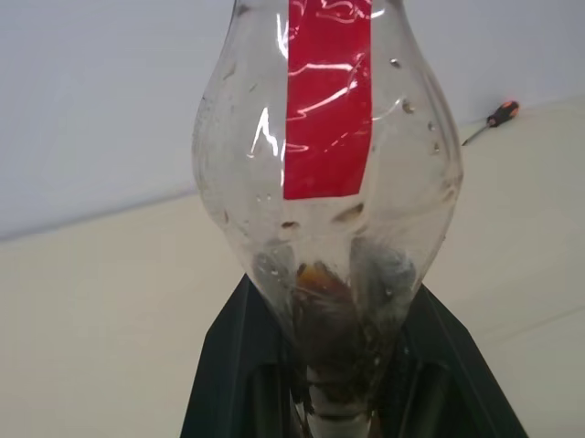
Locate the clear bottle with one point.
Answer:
(320, 183)

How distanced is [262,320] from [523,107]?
706mm

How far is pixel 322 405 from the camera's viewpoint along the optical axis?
0.226ft

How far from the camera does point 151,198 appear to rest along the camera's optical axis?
0.494 m

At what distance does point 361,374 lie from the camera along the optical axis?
6.7 cm

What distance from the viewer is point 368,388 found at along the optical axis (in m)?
0.068

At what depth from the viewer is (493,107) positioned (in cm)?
58.2

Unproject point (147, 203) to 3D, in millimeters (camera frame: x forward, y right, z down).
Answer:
(495, -199, -25)

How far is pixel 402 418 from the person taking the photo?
2.50 inches

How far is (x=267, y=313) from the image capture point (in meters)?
0.068

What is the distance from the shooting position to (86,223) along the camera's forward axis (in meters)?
0.499

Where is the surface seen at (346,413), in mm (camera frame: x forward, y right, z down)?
(69, 10, 37)

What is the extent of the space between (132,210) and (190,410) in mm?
485
